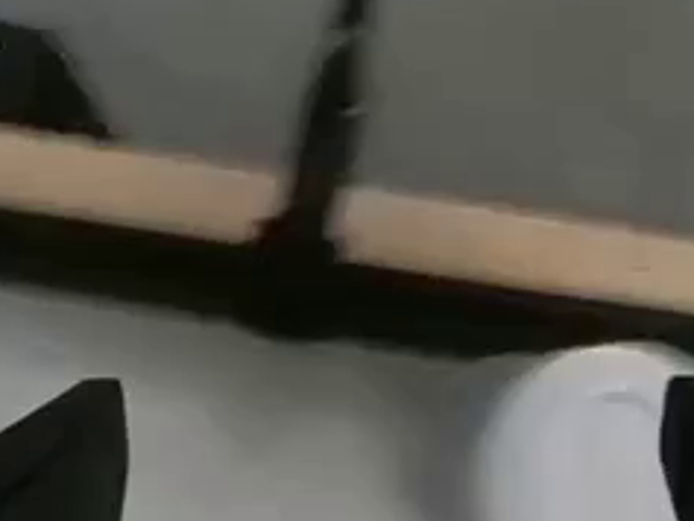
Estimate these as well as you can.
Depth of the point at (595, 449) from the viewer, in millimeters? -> 245 mm
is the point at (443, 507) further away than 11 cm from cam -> yes
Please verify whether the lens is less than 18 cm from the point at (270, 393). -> no
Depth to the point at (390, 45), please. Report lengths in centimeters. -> 101 cm
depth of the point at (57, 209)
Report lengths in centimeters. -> 26 cm
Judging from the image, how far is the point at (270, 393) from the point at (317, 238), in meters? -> 0.05 m
